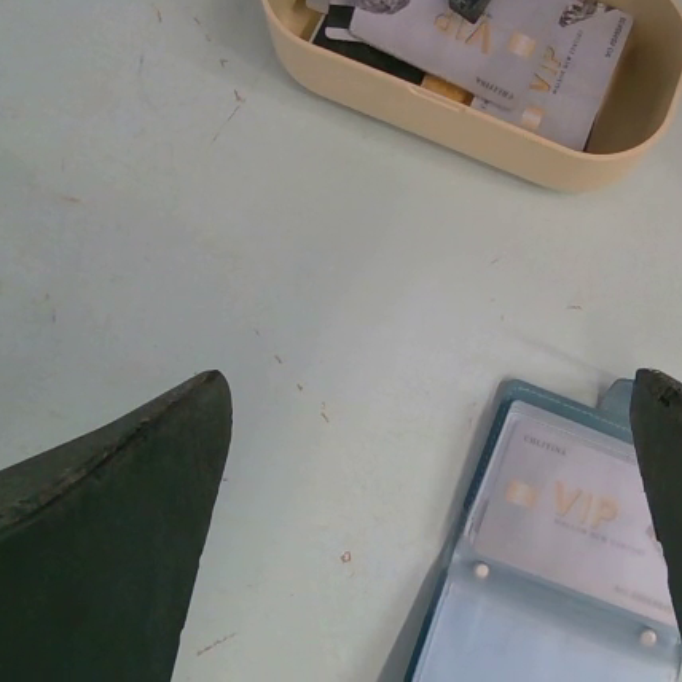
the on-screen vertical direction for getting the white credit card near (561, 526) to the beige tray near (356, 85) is up
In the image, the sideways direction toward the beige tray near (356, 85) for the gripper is left.
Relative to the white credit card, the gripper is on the left.
